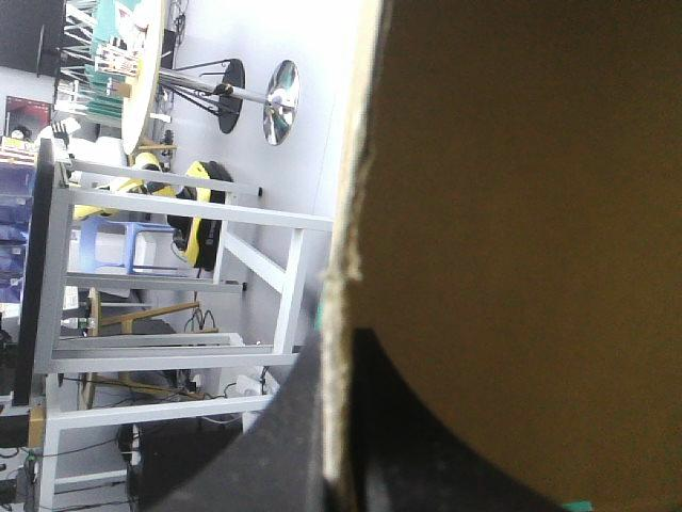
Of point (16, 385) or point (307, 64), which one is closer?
point (16, 385)

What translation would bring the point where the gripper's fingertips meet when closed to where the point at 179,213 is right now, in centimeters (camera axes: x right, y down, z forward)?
(-59.4, -9.3, 187.2)

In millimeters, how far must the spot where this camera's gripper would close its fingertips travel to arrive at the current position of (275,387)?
2443

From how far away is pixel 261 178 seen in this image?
3.293m

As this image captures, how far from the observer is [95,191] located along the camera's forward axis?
1830 mm

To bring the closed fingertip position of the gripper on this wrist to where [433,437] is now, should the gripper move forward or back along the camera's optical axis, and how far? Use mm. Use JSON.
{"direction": "back", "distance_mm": 46}

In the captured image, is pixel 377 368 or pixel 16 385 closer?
pixel 377 368

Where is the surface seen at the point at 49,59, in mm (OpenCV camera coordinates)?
(-1983, -1181, 3679)

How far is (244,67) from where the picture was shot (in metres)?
3.753

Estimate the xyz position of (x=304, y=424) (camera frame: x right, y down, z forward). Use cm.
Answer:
(-0.5, 2.9, 8.0)

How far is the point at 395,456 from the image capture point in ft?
0.229

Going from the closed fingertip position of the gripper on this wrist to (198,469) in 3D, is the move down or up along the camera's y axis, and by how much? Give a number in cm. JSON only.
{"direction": "down", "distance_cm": 98.9}

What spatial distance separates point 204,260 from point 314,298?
130.7cm

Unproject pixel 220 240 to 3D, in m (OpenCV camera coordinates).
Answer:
(-0.750, 0.067, 3.386)

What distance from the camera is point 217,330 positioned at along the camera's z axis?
356.9 cm

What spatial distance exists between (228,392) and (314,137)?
1384mm

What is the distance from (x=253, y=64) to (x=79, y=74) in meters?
1.133

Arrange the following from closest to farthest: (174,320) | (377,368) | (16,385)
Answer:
1. (377,368)
2. (16,385)
3. (174,320)

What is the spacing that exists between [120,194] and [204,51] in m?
3.196

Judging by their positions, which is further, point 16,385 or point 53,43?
point 53,43

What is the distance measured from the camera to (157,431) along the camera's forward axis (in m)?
2.198

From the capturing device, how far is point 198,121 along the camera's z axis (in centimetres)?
463.5

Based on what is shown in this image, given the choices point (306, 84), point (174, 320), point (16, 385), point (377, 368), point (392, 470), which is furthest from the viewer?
point (174, 320)

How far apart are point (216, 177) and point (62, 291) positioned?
1992mm

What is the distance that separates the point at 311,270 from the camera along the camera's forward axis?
2569mm

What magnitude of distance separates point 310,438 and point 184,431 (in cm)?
241.8

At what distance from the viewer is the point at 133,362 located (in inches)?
75.73
